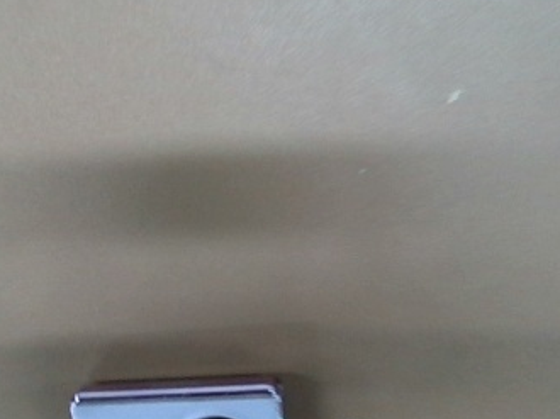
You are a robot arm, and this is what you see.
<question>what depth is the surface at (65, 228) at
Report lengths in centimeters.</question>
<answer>22.8</answer>
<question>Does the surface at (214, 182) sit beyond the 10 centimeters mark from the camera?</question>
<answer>Yes.</answer>
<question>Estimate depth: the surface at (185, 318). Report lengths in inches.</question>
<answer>9.2</answer>
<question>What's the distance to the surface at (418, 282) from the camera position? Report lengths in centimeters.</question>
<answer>22.9</answer>
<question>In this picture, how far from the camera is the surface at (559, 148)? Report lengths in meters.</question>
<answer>0.220</answer>
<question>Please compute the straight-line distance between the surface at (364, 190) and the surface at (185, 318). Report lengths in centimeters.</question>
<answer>7.6</answer>
